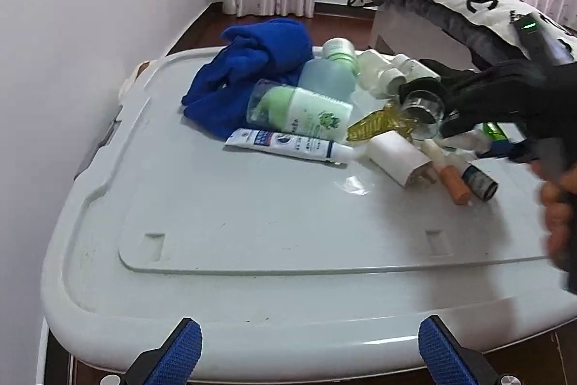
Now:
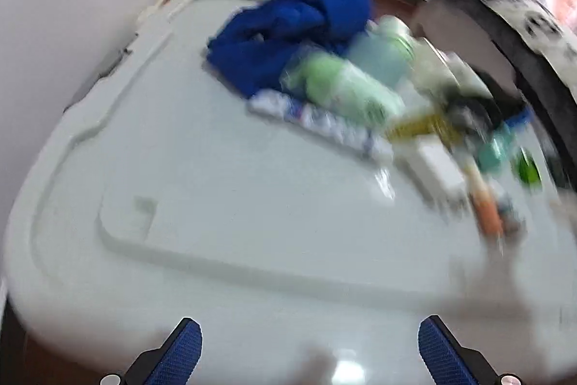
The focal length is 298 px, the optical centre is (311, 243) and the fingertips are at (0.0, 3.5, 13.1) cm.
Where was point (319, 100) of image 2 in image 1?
[282, 125]
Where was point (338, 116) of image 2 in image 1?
[300, 135]
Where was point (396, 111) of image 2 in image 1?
[350, 117]
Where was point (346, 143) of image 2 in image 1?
[311, 154]
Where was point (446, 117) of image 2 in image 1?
[401, 111]
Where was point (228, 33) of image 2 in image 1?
[195, 89]
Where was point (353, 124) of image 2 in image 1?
[315, 137]
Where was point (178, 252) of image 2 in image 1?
[187, 268]
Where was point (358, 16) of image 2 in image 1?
[297, 47]
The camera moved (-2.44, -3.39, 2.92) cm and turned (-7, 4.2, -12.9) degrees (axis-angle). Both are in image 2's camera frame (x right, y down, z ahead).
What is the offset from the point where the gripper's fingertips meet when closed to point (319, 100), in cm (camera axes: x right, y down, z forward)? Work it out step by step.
In image 1: (282, 125)
Lens distortion: too large to triangulate
Depth ≈ 21.2 cm
Right of the camera ≈ 0.7 cm
Down from the camera ≈ -11.0 cm
Offset = (right, down, depth) - fingertips = (0.7, -11.0, 21.2) - (0.0, 3.5, 13.1) = (0.7, -14.5, 8.1) cm
Between the fingers? no
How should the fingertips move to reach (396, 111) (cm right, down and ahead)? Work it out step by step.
In image 1: (350, 117)
Lens distortion: too large to triangulate
Depth ≈ 21.1 cm
Right of the camera ≈ 6.7 cm
Down from the camera ≈ -10.3 cm
Offset = (right, down, depth) - fingertips = (6.7, -10.3, 21.1) - (0.0, 3.5, 13.1) = (6.7, -13.8, 8.0) cm
Between the fingers? no
